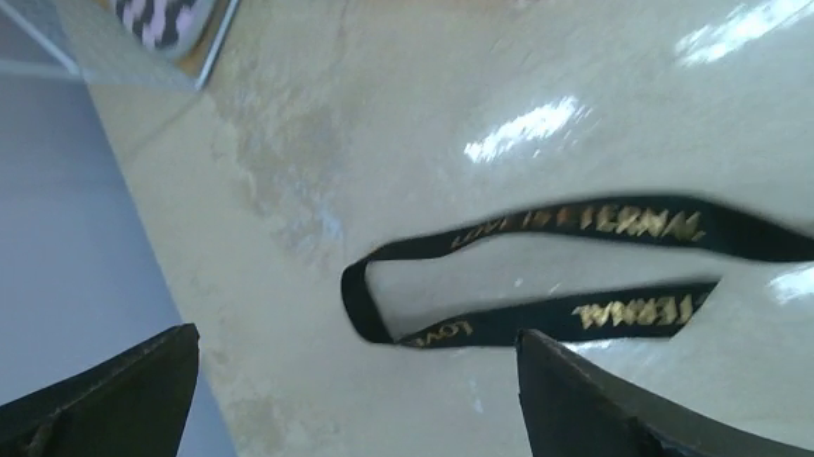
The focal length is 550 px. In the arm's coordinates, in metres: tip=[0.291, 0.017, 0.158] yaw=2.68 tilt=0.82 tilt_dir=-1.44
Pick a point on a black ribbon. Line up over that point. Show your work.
Black ribbon: pixel (675, 221)
Spot straight below the gripper: (517, 248)
Error right in the picture ≈ 0.068 m
Error up in the picture ≈ 0.020 m
Picture right, in the arm's axes = (cos(yaw), sin(yaw)) = (cos(2.68), sin(2.68)) = (-0.895, 0.445)
Picture up, in the arm's axes = (-sin(yaw), cos(yaw)) = (-0.445, -0.895)
Move = error right · picture right + error up · picture up = 0.068 · (-0.895, 0.445) + 0.020 · (-0.445, -0.895) = (-0.070, 0.012) m
Goal = tip + move = (0.291, 0.017) + (-0.070, 0.012) = (0.221, 0.029) m
Distance to move = √((-0.070)² + 0.012²) = 0.071 m
Lined up before moving (within 0.02 m)? 0.071 ≥ 0.02, so no
